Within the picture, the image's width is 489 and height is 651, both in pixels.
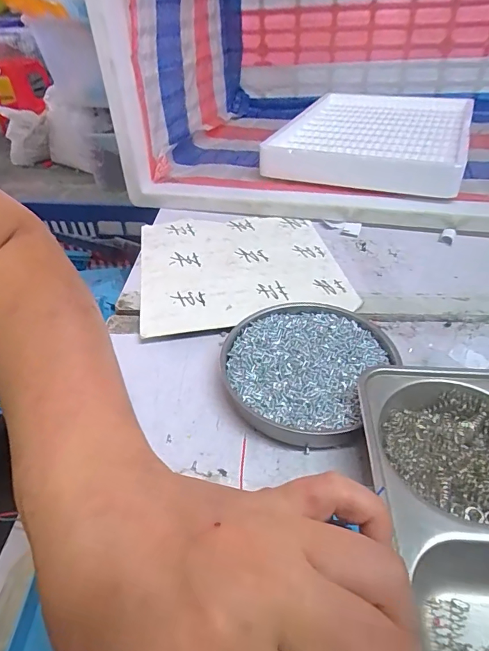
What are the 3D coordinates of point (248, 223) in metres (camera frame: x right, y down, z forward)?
(0.004, -0.129, 0.543)

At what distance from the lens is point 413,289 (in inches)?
16.73

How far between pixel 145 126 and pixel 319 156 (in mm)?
228

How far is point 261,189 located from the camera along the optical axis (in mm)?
565

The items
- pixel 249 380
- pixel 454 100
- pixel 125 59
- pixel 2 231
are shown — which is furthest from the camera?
pixel 454 100

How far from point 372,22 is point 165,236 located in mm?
541

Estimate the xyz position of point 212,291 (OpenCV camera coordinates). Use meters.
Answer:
(-0.032, -0.034, 0.430)

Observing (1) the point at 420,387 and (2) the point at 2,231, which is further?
(1) the point at 420,387

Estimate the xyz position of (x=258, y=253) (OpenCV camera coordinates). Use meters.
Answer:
(0.016, -0.082, 0.487)

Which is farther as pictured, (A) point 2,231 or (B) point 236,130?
(B) point 236,130

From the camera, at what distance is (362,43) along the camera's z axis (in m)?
0.74

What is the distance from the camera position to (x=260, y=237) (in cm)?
52.1

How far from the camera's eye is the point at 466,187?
54.6cm

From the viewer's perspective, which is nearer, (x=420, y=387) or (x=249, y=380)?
(x=420, y=387)

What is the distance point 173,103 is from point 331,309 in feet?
1.41

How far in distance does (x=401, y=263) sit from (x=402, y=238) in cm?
6.3

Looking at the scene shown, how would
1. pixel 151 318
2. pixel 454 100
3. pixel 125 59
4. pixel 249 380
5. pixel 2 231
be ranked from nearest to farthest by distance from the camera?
1. pixel 2 231
2. pixel 249 380
3. pixel 151 318
4. pixel 125 59
5. pixel 454 100

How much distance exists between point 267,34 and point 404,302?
0.63m

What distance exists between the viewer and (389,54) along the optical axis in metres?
0.75

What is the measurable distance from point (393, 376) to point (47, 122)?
2.61 m

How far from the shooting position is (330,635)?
12.2 centimetres

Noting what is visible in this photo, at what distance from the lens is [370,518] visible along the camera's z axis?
6.41 inches

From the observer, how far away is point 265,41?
2.564 feet
